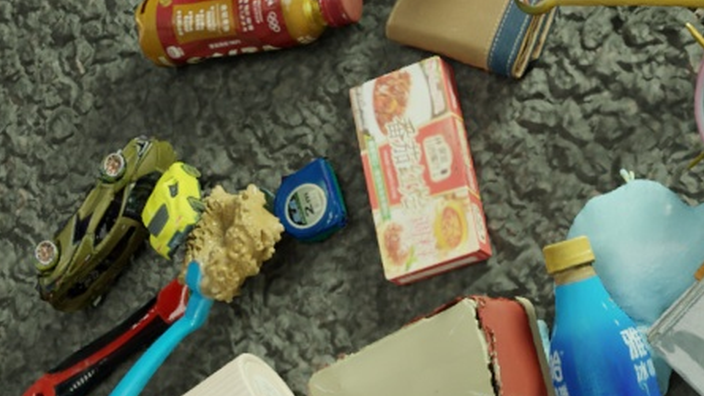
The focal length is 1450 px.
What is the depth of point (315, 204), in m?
1.071
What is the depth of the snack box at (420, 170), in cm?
105.1
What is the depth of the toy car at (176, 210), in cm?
107.8
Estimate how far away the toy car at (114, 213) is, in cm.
112.6
